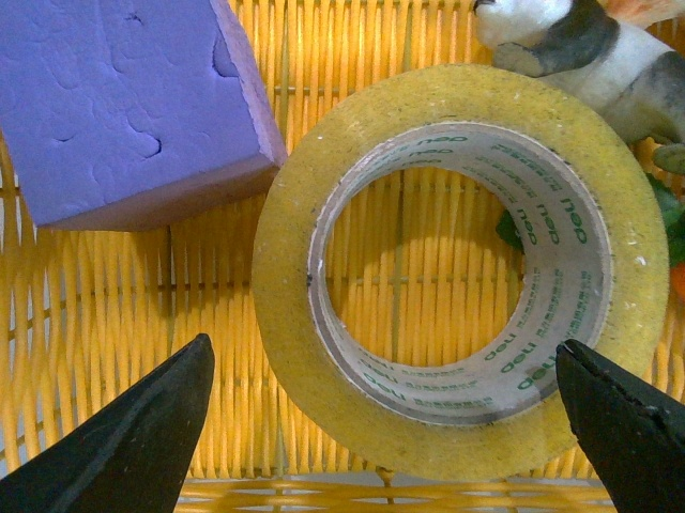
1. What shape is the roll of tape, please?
The roll of tape is shaped like a ring with a large round hole in the middle.
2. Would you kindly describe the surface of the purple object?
Mostly smooth with small dents and nicks
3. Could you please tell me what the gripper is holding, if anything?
The gripper does not appear to be holding anything between its open fingers.
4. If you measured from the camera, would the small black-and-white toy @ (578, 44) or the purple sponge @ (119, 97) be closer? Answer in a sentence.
It looks like the purple sponge is nearer.
